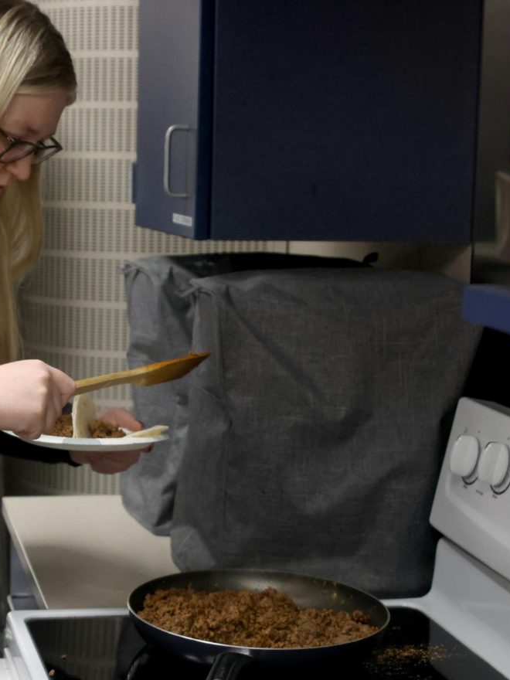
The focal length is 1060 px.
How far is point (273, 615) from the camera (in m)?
1.15
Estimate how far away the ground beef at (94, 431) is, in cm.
148.5
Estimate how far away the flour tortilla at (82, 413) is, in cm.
144.2
